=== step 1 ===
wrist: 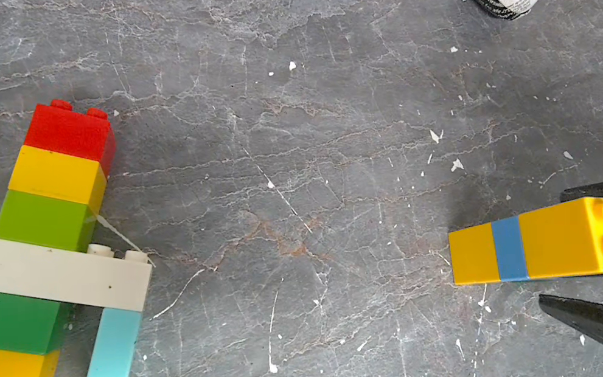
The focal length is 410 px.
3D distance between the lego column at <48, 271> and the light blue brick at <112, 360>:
0.043 metres
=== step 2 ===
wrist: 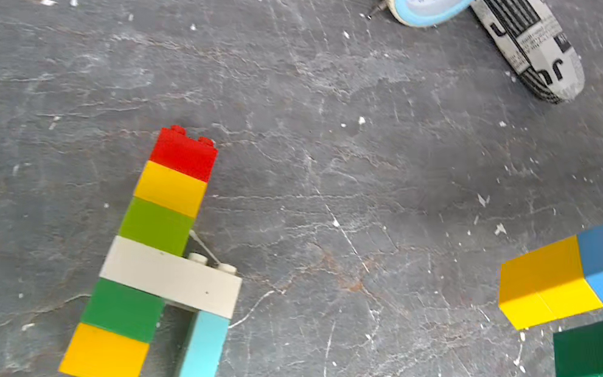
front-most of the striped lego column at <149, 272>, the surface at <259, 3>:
the striped lego column at <149, 272>
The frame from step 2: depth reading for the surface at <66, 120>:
0.229 metres
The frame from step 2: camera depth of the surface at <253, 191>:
0.255 metres
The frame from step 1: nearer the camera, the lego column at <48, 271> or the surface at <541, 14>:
the lego column at <48, 271>
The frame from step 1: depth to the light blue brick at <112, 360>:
0.166 metres
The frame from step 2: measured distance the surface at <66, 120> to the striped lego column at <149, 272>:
0.103 metres
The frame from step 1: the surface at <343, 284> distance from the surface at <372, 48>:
0.158 metres
